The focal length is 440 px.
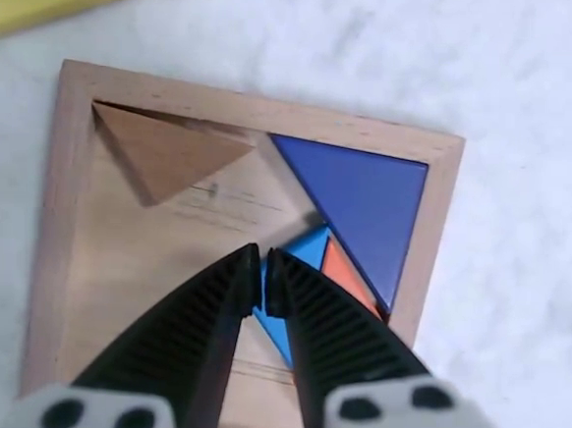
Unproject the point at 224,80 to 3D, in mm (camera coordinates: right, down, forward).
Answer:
(-19, -42, 138)

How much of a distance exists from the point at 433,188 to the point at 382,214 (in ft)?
0.06

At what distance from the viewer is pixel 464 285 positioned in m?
0.14

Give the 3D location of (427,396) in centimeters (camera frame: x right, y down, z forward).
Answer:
(2.4, 3.2, 7.7)

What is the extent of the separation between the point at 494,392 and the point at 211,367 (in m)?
0.10

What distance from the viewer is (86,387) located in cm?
8.1

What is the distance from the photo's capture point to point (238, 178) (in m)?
0.14

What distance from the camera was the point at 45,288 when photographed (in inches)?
5.49

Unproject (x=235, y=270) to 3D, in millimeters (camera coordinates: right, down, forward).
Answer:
(-14, 15, 120)

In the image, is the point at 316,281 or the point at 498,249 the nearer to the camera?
the point at 316,281

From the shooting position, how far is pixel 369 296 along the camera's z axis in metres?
0.14

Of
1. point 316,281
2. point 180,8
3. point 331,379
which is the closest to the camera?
point 331,379

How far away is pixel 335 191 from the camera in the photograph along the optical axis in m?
0.13

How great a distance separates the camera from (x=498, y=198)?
14.2 cm

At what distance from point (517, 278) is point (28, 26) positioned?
0.17 metres

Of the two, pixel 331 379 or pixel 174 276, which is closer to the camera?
pixel 331 379

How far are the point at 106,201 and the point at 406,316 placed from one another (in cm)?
10.0

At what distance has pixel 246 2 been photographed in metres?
0.14

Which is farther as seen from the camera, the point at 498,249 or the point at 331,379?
the point at 498,249

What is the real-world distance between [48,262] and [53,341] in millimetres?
26

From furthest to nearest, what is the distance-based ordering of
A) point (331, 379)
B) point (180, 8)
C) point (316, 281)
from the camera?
point (180, 8)
point (316, 281)
point (331, 379)

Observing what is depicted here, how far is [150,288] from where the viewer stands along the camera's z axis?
5.64 inches

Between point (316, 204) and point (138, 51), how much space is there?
0.07 m
